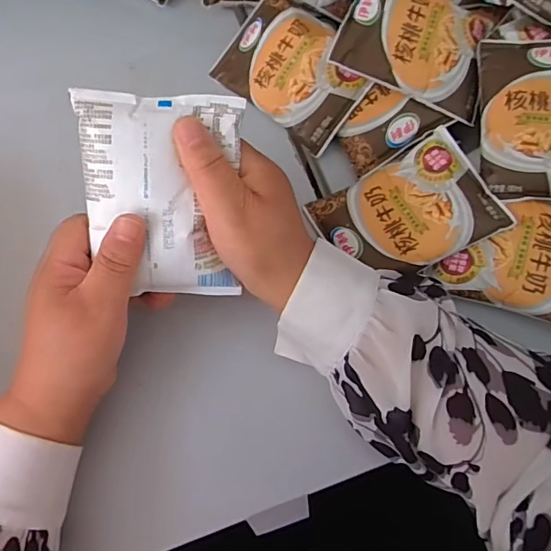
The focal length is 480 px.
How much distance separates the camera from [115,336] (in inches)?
11.68

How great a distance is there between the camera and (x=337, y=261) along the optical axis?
0.313m

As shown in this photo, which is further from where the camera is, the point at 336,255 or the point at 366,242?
the point at 366,242

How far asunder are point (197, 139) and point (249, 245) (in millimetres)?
67

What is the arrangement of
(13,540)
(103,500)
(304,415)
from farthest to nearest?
(304,415), (103,500), (13,540)

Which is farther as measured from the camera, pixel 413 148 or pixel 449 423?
pixel 413 148

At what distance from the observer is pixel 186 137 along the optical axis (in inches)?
10.84

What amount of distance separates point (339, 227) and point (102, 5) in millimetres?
336

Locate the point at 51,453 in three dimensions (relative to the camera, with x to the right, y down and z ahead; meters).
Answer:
(-0.131, 0.104, 0.284)

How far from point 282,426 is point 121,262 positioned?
0.579 feet

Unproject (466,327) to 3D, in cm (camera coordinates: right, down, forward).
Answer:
(12.2, 3.3, 30.9)

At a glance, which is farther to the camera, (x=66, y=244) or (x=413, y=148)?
(x=413, y=148)

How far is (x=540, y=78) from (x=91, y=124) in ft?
1.074

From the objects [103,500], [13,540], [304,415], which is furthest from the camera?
[304,415]

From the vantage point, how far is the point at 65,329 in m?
0.280

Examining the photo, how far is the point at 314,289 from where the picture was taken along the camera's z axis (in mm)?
294

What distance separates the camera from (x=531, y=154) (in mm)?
368

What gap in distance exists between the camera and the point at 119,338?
0.301 meters

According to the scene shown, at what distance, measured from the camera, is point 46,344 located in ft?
0.926

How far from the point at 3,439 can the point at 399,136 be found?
14.01 inches

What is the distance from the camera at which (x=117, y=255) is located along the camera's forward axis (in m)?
0.282

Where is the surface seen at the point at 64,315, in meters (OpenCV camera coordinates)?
(-0.123, 0.023, 0.281)

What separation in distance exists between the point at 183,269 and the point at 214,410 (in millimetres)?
125
